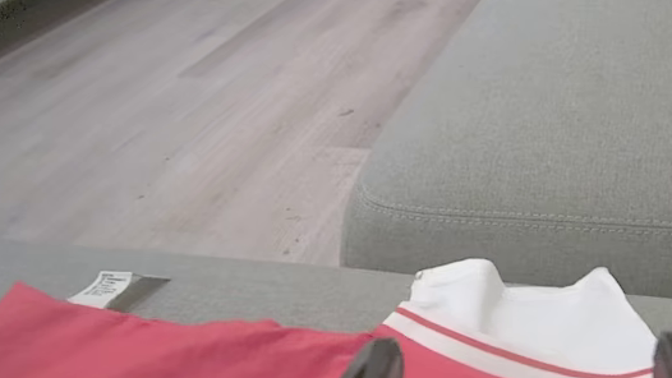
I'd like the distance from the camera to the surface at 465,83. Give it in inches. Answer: approximately 24.9 in
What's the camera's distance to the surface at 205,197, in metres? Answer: approximately 1.325 m
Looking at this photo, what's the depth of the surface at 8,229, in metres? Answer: approximately 1.403 m
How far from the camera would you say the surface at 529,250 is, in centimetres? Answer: approximately 46.7 cm
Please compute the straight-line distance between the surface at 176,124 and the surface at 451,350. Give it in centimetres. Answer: approximately 141.6 cm
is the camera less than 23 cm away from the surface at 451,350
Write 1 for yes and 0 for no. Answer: 0
